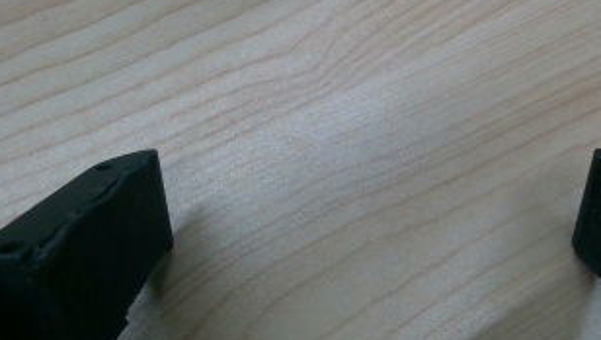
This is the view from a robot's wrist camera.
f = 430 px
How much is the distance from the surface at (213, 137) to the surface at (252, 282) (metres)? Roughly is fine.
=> 0.04
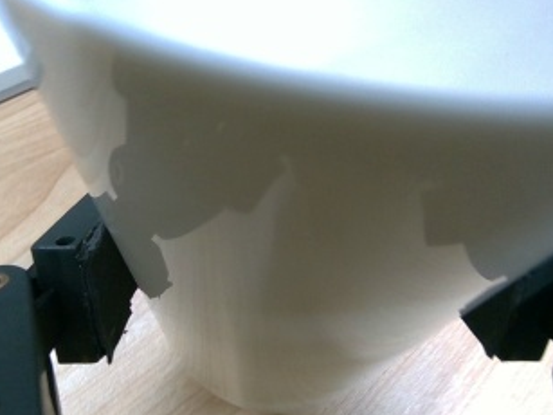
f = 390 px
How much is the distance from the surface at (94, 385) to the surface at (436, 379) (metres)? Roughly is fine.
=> 0.11
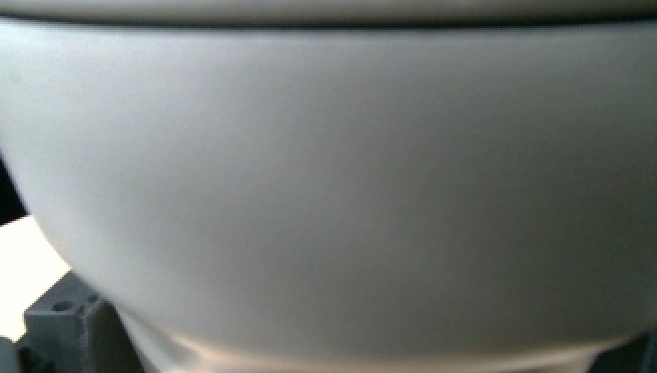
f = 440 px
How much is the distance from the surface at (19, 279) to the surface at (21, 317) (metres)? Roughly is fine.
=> 0.06
